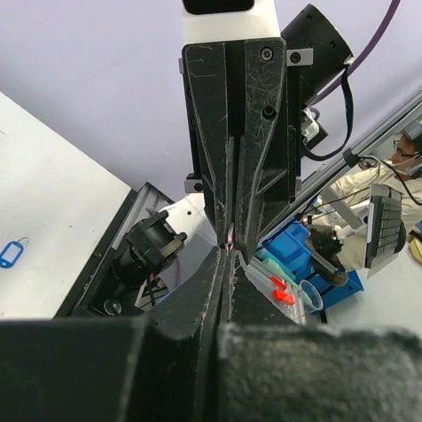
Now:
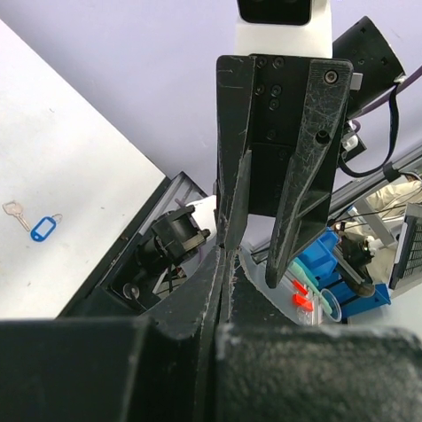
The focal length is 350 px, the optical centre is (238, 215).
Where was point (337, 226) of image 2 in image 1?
[304, 220]
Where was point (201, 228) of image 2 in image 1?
[177, 232]
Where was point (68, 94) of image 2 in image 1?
[18, 114]
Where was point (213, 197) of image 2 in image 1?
[185, 199]
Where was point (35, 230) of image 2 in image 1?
[2, 257]
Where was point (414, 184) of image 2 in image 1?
[370, 172]
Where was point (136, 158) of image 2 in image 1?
[99, 173]
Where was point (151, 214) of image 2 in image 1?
[121, 228]
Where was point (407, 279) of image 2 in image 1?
[380, 257]
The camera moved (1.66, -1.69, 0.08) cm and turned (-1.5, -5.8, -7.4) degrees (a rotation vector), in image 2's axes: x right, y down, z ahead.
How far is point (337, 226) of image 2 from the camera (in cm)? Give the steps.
Match in image 1: (304, 220)
Lens distortion: small
Corrected for the turn = (304, 220) rotated by (1.5, 5.8, 7.4) degrees = (341, 222)
Shift in x = 341 − 337 = 4 px, too small to triangulate
Depth by eye ≈ 153.7 cm
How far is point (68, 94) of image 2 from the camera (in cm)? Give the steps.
Match in image 1: (18, 114)
Lens distortion: small
Corrected for the turn = (18, 114) rotated by (1.5, 5.8, 7.4) degrees = (77, 86)
Shift in x = 77 − 68 = 9 px, too small to triangulate
Depth by eye ≈ 72.0 cm
